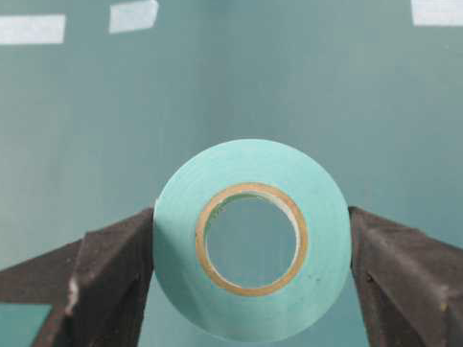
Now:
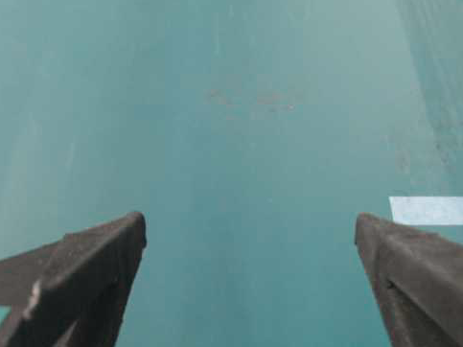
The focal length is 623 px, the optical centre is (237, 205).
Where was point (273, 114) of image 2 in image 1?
out of view
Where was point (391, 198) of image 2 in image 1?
out of view
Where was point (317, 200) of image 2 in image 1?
out of view
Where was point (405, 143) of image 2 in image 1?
out of view
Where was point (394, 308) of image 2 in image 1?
on the gripper
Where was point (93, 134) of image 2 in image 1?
out of view
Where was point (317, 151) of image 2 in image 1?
out of view
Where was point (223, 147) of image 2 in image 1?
out of view
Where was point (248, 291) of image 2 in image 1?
out of view
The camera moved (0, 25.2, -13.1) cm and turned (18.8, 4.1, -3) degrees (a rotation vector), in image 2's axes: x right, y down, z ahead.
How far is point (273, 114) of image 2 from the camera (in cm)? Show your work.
Match in image 1: out of view, so can't triangulate
Depth ≈ 35.4 cm
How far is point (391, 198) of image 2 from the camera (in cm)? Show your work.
Match in image 1: out of view, so can't triangulate
Depth ≈ 32.3 cm
